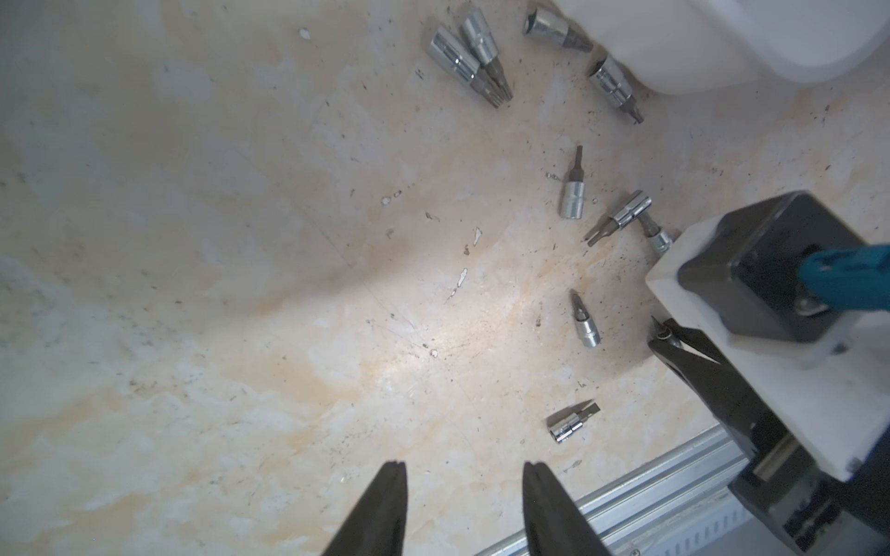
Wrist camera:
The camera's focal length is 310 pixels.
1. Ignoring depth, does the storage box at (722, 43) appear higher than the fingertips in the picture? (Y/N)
Y.
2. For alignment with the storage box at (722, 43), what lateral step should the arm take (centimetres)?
8.7 cm to the right.
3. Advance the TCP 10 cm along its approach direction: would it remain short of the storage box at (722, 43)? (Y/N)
N.
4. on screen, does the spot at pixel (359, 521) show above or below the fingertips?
Below.
